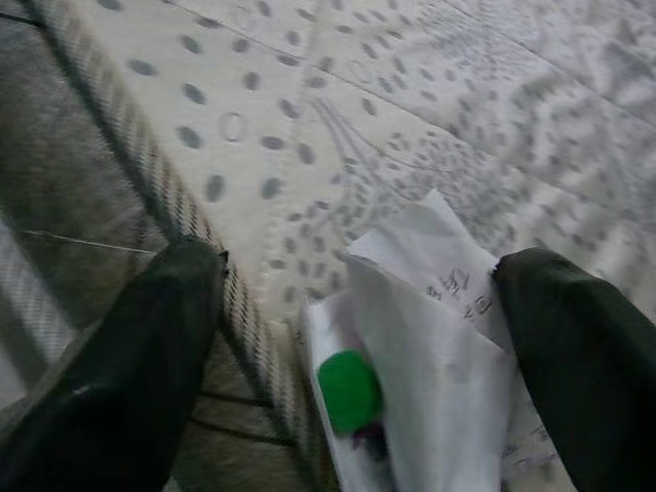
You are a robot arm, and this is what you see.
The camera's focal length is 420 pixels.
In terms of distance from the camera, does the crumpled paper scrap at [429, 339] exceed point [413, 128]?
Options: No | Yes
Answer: No
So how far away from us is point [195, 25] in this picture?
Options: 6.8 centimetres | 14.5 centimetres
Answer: 14.5 centimetres
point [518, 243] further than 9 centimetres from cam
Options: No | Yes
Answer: Yes
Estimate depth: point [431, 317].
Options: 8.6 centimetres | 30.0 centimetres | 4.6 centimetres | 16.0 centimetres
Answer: 8.6 centimetres
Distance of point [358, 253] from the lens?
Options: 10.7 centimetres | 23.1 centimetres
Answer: 10.7 centimetres
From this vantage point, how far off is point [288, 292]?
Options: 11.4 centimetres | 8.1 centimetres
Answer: 11.4 centimetres
